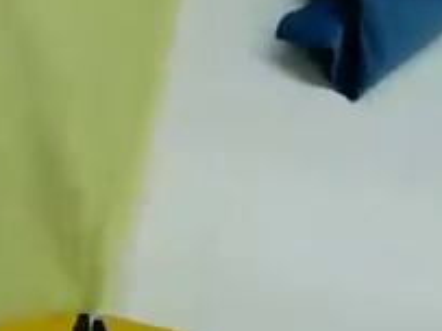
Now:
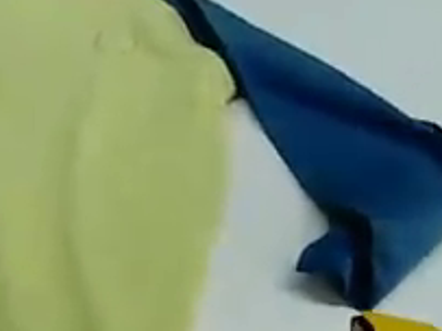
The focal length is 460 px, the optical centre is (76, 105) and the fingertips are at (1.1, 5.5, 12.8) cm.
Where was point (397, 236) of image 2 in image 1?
[386, 24]
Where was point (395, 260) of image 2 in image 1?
[384, 48]
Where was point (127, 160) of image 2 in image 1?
out of view
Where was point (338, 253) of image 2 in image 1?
[325, 23]
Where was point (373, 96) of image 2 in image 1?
out of view
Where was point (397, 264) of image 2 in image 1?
[386, 53]
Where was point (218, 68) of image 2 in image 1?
out of view
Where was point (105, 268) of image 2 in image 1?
[54, 28]
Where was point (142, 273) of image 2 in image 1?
[97, 32]
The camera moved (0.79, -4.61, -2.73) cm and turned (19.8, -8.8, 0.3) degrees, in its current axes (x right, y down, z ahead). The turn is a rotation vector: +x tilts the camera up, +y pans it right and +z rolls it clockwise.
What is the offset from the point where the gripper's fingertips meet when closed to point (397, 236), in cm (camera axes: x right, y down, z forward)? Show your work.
In image 1: (386, 24)
Lens distortion: too large to triangulate
Estimated depth ~ 17.0 cm
Right of the camera ~ 15.0 cm
Down from the camera ~ 6.1 cm
From the fingertips = (right, down, depth) - fingertips = (15.0, 6.1, 17.0) - (1.1, 5.5, 12.8) = (13.9, 0.6, 4.2) cm
Between the fingers? no
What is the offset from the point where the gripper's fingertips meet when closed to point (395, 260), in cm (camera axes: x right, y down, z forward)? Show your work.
In image 1: (384, 48)
Lens distortion: too large to triangulate
Estimated depth ~ 16.6 cm
Right of the camera ~ 14.7 cm
Down from the camera ~ 7.1 cm
From the fingertips = (right, down, depth) - fingertips = (14.7, 7.1, 16.6) - (1.1, 5.5, 12.8) = (13.6, 1.6, 3.8) cm
Between the fingers? no
